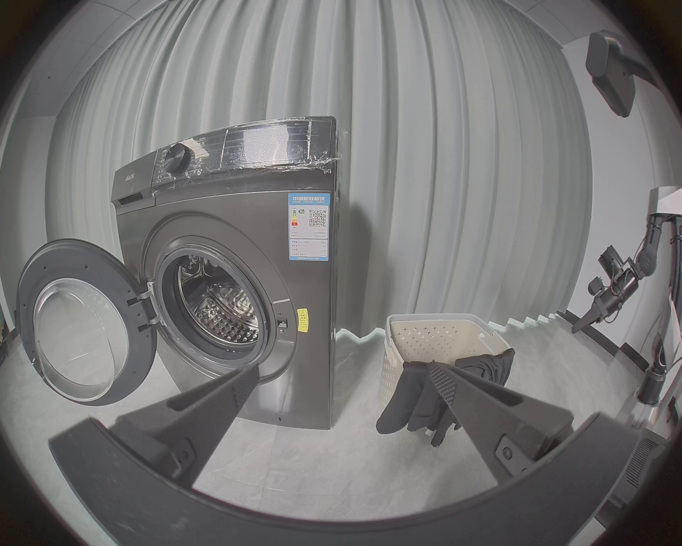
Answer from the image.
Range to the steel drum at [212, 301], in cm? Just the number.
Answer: 66.2
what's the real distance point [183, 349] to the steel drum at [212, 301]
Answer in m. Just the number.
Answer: 0.274
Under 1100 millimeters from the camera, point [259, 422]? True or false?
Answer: True
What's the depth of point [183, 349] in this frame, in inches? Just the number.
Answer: 16.5
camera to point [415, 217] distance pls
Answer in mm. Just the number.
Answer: 816
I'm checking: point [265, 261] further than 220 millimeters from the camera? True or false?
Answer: True
